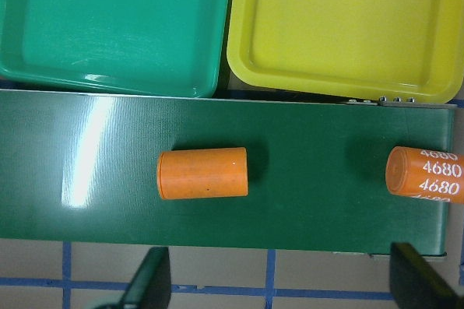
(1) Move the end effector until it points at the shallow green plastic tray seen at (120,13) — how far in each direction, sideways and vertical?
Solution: 163 millimeters left and 153 millimeters up
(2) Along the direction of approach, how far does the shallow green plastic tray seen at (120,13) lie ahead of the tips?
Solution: ~275 millimeters
